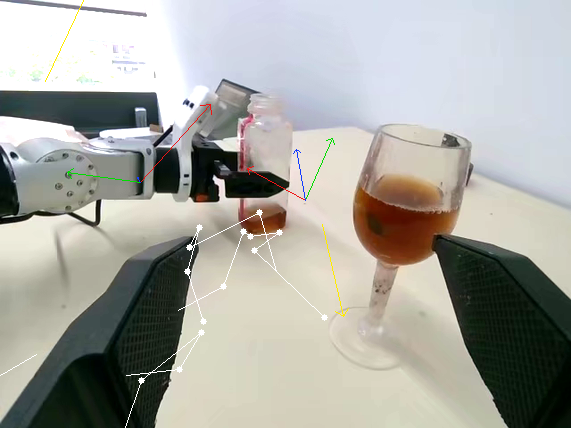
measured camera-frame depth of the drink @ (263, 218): 43 cm
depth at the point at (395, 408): 25 cm
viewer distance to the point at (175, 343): 8 cm
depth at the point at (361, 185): 25 cm
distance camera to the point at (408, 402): 26 cm
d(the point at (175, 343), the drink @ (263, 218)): 35 cm
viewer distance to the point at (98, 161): 32 cm
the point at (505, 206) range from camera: 60 cm
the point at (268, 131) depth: 38 cm
